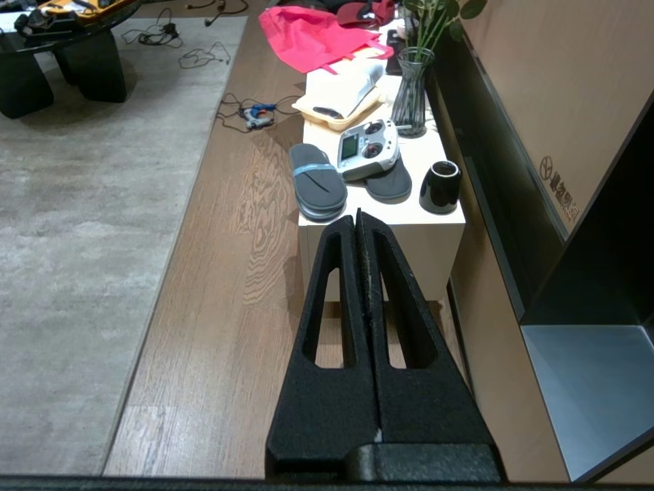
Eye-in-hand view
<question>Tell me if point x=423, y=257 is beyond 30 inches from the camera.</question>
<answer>yes</answer>
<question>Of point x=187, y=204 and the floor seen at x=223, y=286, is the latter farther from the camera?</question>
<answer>no</answer>
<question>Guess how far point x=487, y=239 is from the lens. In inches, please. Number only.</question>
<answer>40.8</answer>
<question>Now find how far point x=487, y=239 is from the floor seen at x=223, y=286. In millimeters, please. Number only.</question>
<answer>795</answer>
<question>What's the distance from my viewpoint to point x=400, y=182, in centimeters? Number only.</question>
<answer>105.3</answer>
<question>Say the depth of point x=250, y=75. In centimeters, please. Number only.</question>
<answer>229.4</answer>
